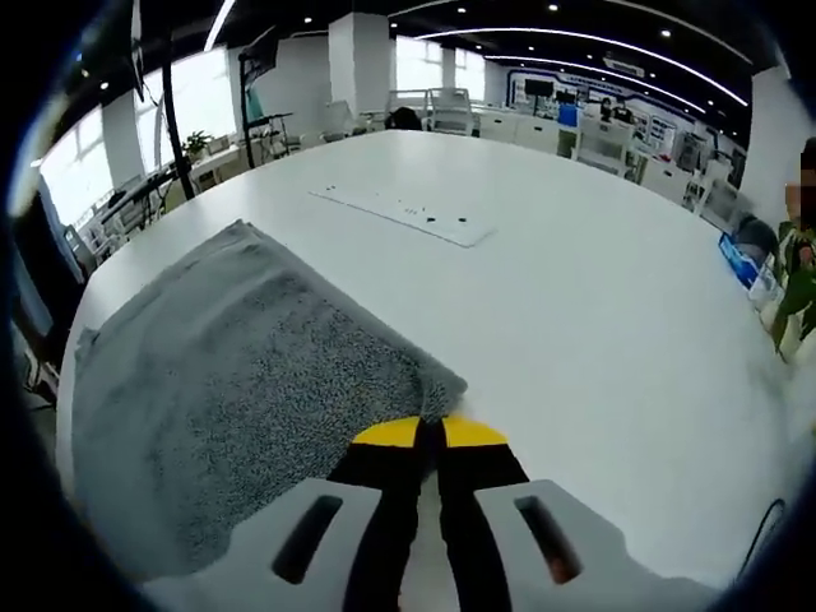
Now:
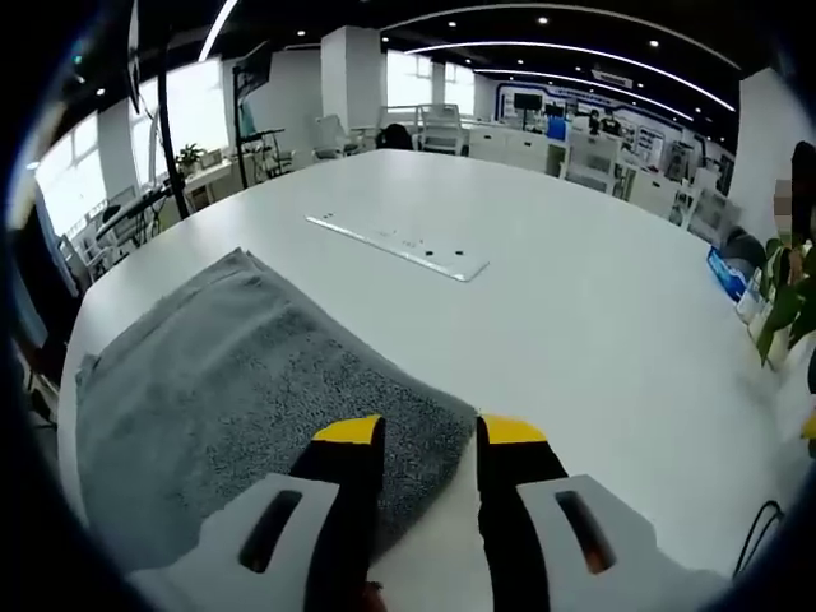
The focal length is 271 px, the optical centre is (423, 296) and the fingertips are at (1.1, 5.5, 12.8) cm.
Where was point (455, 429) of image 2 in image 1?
[442, 395]
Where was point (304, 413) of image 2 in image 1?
[287, 373]
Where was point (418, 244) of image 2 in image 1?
[420, 211]
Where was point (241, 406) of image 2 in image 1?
[226, 367]
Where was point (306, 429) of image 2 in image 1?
[287, 389]
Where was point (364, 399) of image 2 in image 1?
[351, 360]
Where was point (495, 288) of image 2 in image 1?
[498, 254]
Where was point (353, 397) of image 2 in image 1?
[340, 357]
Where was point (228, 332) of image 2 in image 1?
[221, 297]
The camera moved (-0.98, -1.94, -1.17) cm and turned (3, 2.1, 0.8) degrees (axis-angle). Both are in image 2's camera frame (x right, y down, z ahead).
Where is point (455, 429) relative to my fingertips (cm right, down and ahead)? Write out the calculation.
In image 1: (442, 395)
Lens distortion: too large to triangulate
Depth by eye ≈ 13.9 cm
Right of the camera ≈ 1.8 cm
Down from the camera ≈ 7.5 cm
From the fingertips = (right, down, depth) - fingertips = (1.8, 7.5, 13.9) - (1.1, 5.5, 12.8) = (0.7, 2.0, 1.1) cm
Would closing now pinch that exact spot? no
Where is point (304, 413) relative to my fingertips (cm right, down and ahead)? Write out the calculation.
In image 1: (287, 373)
Lens distortion: large, but it has little effect on this depth
Corrected for the turn = (287, 373) rotated by (-3, -2.1, -0.8) degrees = (273, 392)
Shift in x = 273 - 304 = -31 px
Pixels from centre = 273 - 423 = -150 px
Depth = (focal length × move right - pixels from centre × move ahead) / shift = (271 × (-0.98) - (-150) × (-1.17)) / (-31) = (-265.58 - 175.5) / (-31) = -441.08 / (-31) = 14.2 cm
Right of the camera ≈ -7.2 cm
Down from the camera ≈ 7.1 cm
From the fingertips = (right, down, depth) - fingertips = (-7.2, 7.1, 14.2) - (1.1, 5.5, 12.8) = (-8.3, 1.6, 1.4) cm
Would closing now pinch that exact spot? no
